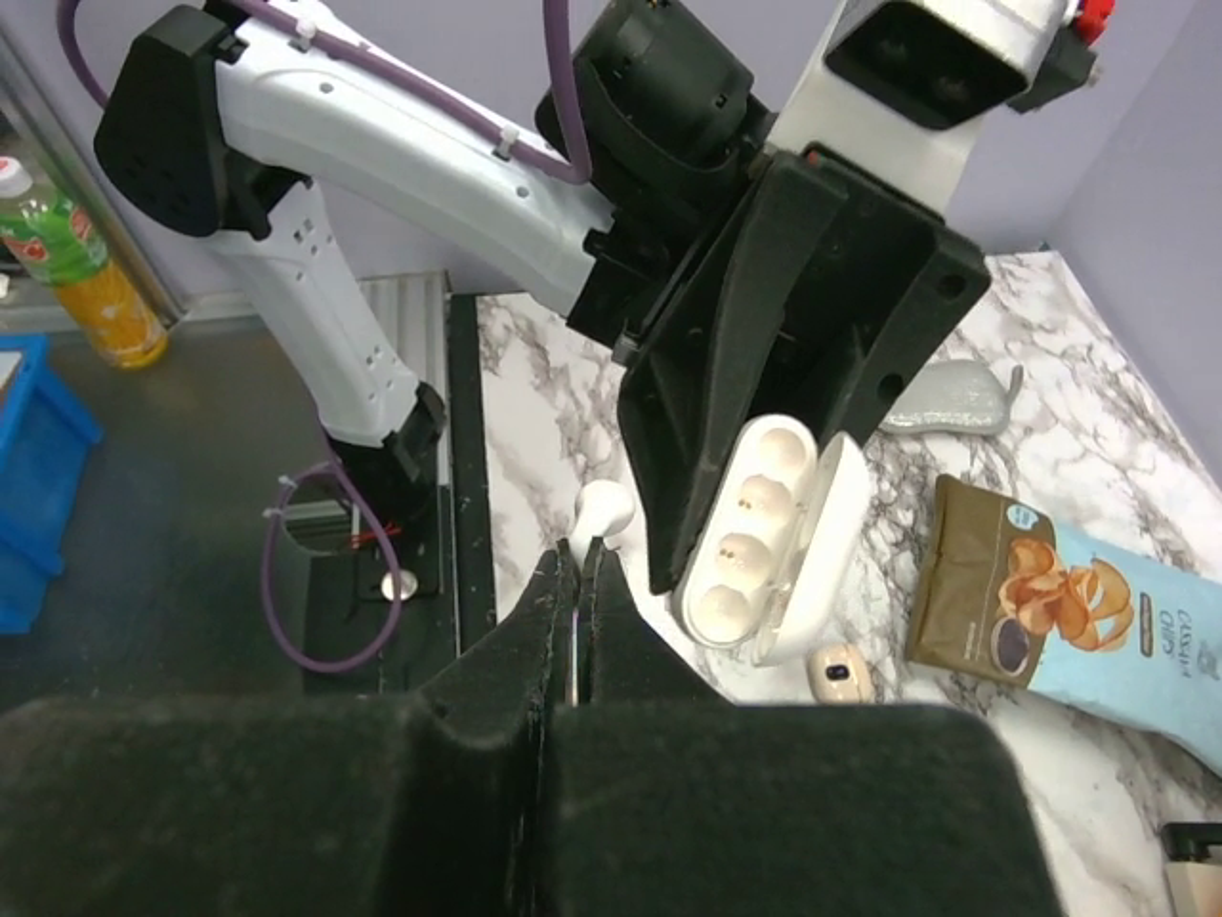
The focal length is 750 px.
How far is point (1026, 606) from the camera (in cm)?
61.5
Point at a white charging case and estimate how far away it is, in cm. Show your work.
Location: (774, 553)
Edge pixels: (734, 646), (816, 448)
Size in pixels = √((816 - 734)² + (646 - 448)²) = 214 px
Physical size ≈ 6.0 cm
Depth = focal length × physical size / size in pixels = 750 × 6.0 / 214 = 21.0 cm
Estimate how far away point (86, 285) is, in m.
0.672
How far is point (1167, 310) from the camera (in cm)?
77.7
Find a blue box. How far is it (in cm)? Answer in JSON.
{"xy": [48, 430], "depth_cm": 64.9}
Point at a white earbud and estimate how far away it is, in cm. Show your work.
Location: (604, 501)
Edge pixels: (576, 498), (610, 535)
Size in pixels = √((610 - 576)² + (535 - 498)²) = 50 px
Physical size ≈ 1.0 cm
Depth = focal length × physical size / size in pixels = 750 × 1.0 / 50 = 15.0 cm
